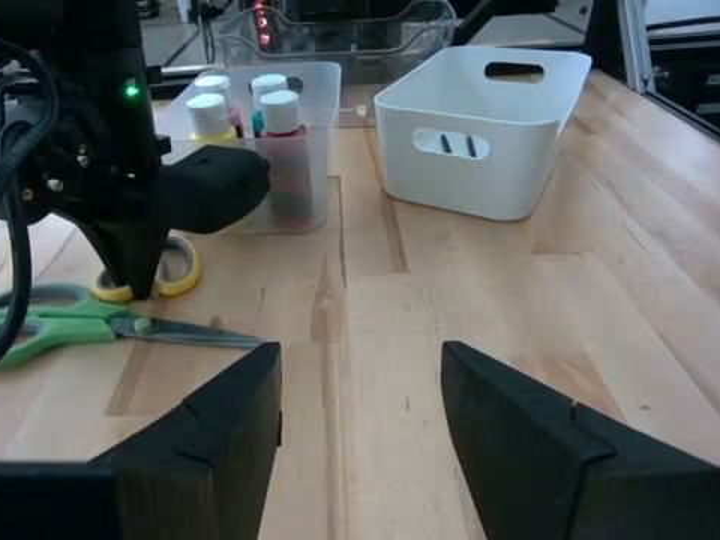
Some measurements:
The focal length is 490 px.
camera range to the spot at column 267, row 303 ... 12 in
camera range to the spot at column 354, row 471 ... 9 in
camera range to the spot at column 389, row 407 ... 10 in
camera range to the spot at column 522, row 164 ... 14 in
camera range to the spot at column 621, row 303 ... 12 in
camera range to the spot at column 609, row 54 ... 26 in
